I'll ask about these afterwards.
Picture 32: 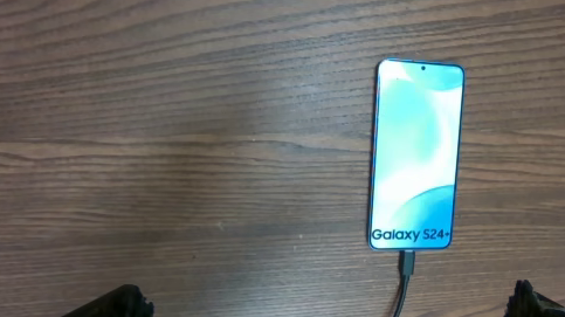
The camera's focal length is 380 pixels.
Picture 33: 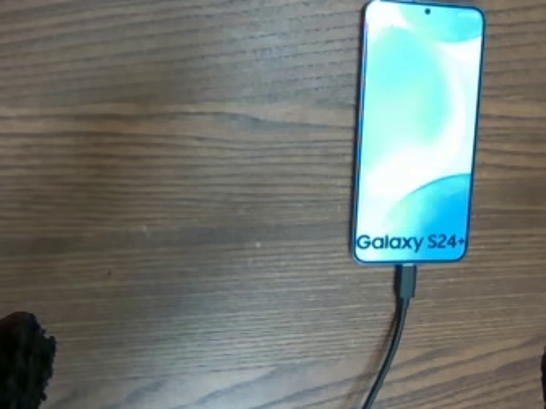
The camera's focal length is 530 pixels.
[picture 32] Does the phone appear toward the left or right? Right
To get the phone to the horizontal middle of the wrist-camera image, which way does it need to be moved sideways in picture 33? Left
